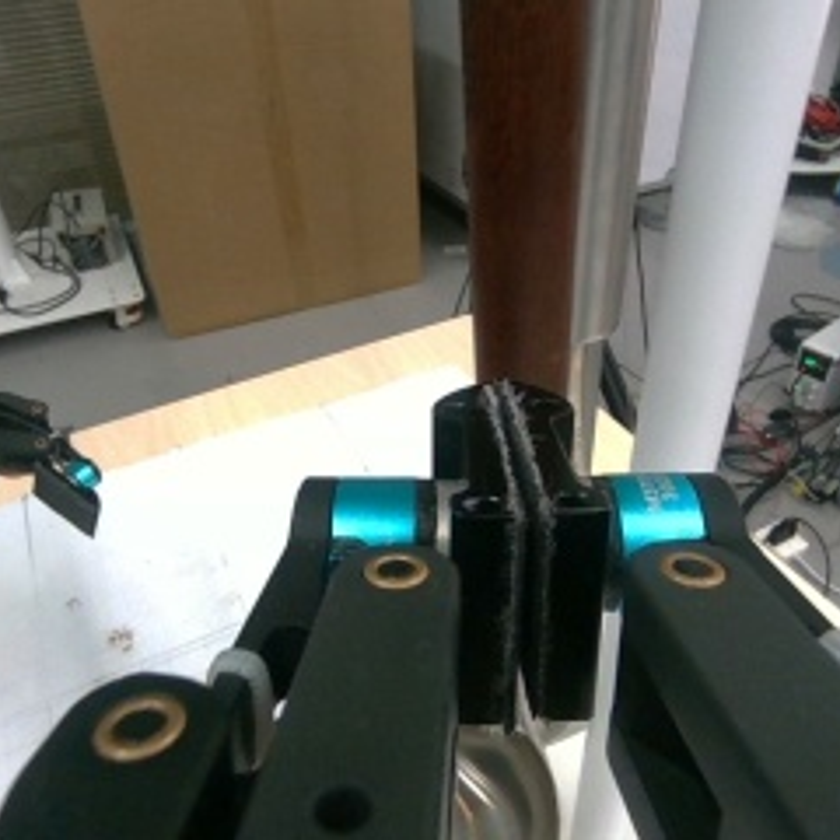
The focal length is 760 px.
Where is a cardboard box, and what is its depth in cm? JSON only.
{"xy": [253, 89], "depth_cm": 175.7}
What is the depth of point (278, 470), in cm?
61.2
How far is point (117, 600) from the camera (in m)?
0.512
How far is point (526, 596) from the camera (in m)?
0.082
